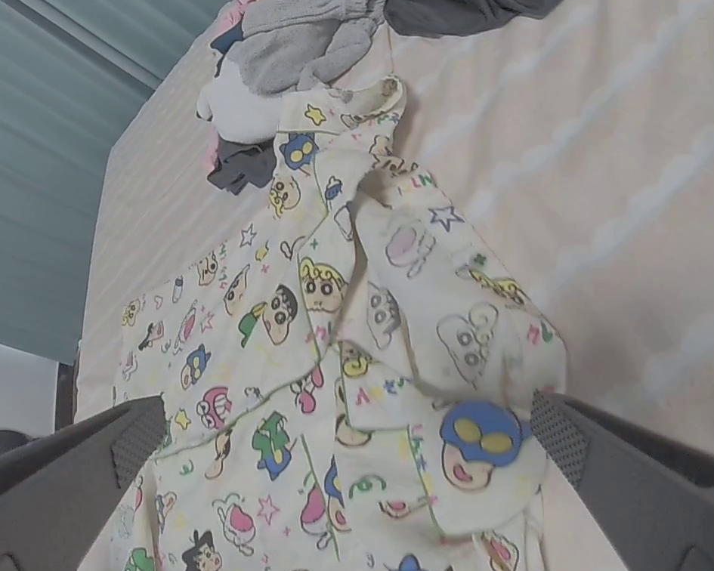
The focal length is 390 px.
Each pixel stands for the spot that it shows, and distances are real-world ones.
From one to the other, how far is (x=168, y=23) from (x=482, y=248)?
139.4cm

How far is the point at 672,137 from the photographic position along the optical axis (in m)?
0.190

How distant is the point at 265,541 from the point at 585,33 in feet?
1.533

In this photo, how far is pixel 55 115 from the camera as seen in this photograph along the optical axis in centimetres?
110.0

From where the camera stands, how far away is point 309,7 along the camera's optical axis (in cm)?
38.4

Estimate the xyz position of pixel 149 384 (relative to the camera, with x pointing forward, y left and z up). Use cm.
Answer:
(46.2, 25.8, -13.4)

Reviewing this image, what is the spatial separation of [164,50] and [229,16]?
33.55 inches

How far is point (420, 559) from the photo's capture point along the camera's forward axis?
0.188m

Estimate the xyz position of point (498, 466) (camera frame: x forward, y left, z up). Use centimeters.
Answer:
(17.7, -6.6, -8.7)

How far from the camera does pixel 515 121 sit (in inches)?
10.38

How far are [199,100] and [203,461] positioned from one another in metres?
0.430

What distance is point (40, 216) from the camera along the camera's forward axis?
52.80 inches

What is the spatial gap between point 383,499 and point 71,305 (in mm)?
2103

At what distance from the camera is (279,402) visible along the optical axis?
1.032 feet

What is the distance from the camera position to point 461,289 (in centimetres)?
22.8

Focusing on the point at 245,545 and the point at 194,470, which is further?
the point at 194,470

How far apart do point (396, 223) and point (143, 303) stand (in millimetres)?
439

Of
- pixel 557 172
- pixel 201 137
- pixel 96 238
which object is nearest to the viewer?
pixel 557 172

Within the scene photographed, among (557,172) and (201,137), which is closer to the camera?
(557,172)

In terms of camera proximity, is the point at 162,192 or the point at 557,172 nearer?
the point at 557,172

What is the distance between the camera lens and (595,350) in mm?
198

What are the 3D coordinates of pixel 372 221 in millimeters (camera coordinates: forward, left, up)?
(279, -12, 45)

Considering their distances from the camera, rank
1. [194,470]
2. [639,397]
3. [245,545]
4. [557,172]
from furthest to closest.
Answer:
1. [194,470]
2. [245,545]
3. [557,172]
4. [639,397]
